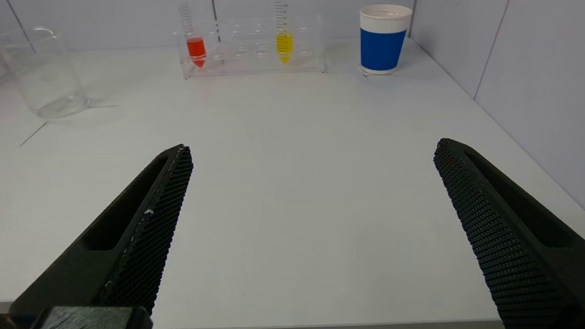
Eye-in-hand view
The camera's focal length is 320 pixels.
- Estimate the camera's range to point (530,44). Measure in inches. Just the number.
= 13.5
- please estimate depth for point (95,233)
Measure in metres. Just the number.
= 0.081
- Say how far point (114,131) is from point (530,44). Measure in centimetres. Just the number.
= 49.6
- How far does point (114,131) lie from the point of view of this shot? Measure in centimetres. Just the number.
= 41.2
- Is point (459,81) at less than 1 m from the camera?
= Yes
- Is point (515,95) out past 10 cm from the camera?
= Yes
